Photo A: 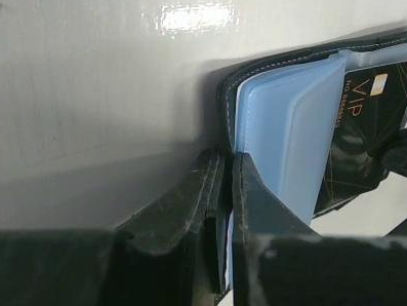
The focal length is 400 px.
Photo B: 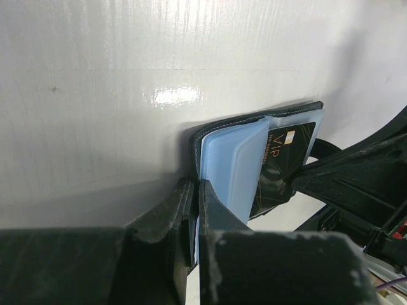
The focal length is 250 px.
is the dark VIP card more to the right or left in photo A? right
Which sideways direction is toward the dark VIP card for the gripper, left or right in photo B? right
